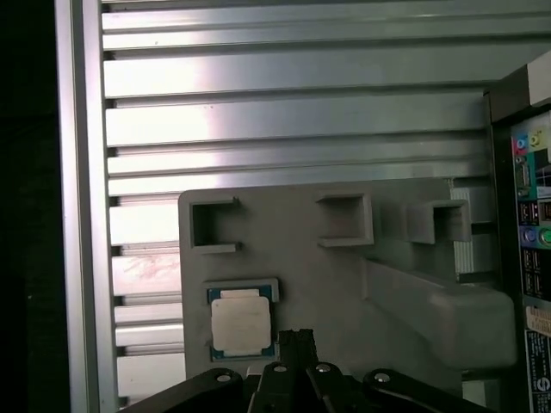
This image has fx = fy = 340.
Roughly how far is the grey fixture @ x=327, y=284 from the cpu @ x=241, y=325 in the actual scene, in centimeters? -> About 7.3 cm.
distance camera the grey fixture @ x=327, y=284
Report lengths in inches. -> About 10.6 in.
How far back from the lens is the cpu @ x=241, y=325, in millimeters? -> About 250 mm.
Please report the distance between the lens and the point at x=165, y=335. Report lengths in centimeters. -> About 27.0 cm.
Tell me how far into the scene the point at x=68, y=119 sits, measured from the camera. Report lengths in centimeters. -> About 27.2 cm.
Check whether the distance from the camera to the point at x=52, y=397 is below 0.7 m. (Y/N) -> N.
